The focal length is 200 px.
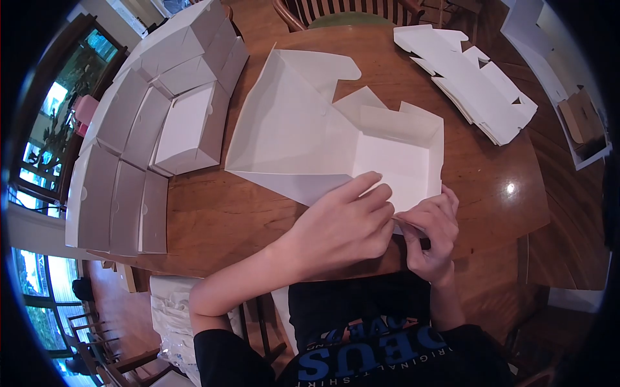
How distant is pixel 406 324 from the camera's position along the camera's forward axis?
0.902ft

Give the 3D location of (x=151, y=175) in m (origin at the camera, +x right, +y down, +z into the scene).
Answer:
(-0.324, -0.049, 0.303)

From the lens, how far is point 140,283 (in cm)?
97.7

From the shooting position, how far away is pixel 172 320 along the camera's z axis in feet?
1.530

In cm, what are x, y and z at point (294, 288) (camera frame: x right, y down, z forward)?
(-4.8, 23.5, 48.9)

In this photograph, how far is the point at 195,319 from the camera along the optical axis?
0.224m

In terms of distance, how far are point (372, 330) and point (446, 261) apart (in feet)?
0.653

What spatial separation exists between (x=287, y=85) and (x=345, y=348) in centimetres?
36.9

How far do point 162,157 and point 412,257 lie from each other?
16.81 inches

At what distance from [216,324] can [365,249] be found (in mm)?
240

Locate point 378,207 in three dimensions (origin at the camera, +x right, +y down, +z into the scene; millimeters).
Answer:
(57, 7, 167)

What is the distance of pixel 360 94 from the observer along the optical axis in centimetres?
23.7

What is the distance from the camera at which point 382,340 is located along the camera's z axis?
0.238m

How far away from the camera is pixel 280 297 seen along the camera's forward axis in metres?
0.525

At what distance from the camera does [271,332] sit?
900mm

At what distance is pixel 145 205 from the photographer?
0.278m
